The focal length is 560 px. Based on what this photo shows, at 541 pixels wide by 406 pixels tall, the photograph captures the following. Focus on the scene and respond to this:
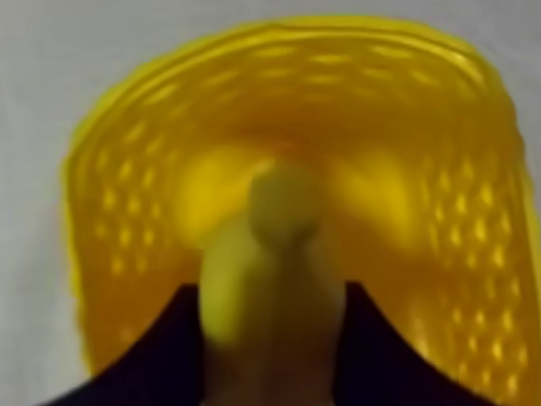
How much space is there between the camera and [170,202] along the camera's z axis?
0.289 m

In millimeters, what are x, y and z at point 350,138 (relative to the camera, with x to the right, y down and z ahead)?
(42, -34, 294)

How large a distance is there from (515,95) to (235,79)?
0.172m

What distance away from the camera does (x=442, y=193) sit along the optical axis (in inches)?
10.65

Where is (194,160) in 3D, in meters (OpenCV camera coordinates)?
(-0.040, -0.022, 0.295)

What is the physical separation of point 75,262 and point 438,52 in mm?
164

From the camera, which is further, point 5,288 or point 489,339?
point 5,288

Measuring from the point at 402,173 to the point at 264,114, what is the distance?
8.0 centimetres

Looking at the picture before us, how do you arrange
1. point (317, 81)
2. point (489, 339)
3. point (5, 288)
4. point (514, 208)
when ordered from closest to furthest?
1. point (514, 208)
2. point (489, 339)
3. point (317, 81)
4. point (5, 288)

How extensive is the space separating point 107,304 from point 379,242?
0.149 meters

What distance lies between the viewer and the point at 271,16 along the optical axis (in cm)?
31.8

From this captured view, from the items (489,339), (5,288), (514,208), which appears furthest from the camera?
(5,288)

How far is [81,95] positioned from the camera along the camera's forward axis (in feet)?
1.039

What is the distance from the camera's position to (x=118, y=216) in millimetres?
241

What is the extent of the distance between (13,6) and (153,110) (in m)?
0.176

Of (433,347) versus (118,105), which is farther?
(433,347)

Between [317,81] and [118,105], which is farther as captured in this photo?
[317,81]

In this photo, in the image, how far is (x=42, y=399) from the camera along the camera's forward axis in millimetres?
296

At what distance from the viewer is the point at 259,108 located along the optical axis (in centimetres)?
27.9

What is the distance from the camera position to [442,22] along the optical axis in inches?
12.35

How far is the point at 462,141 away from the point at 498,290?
69 millimetres

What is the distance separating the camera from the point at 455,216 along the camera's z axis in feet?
0.862

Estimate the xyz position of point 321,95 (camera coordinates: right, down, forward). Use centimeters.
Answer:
(2.5, -5.3, 27.3)
